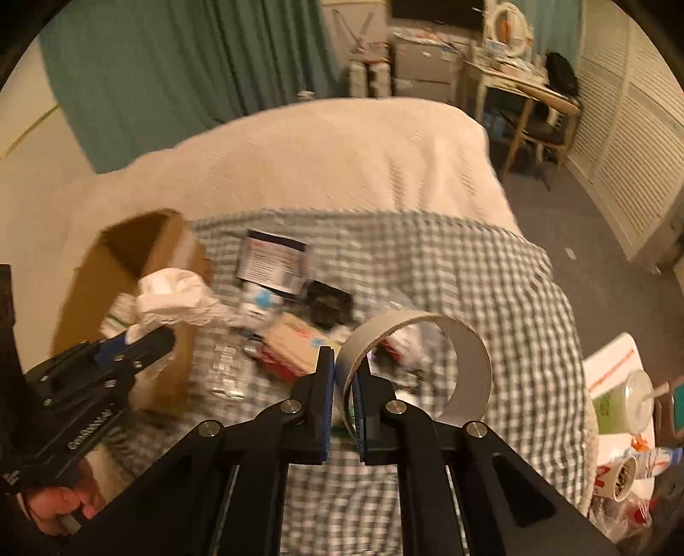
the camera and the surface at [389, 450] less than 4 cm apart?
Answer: no
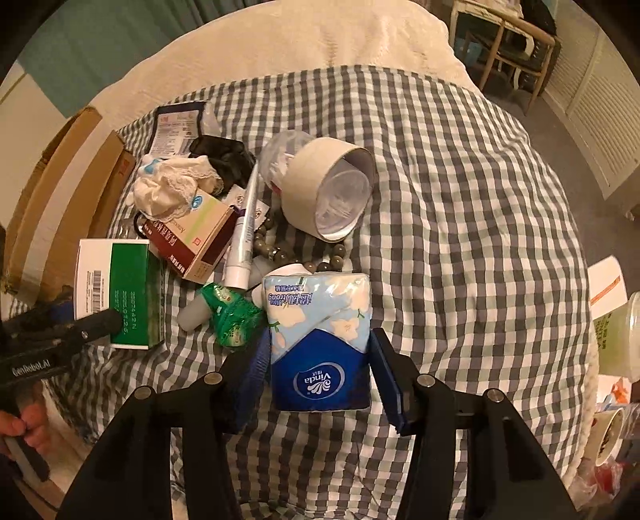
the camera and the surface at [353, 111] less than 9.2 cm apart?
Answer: no
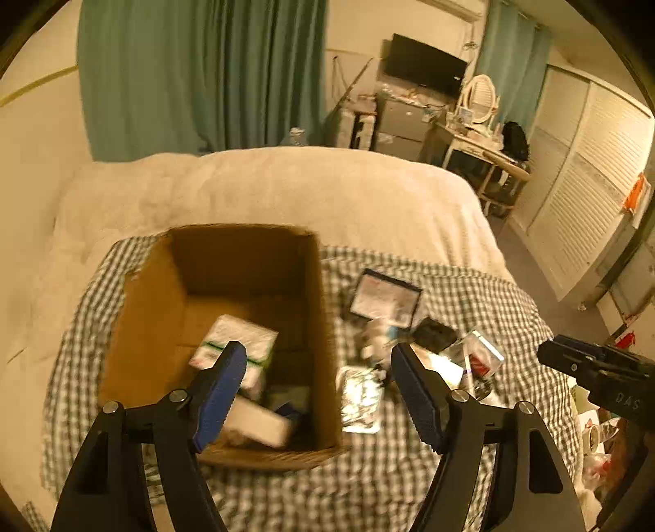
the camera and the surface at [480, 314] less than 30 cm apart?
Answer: no
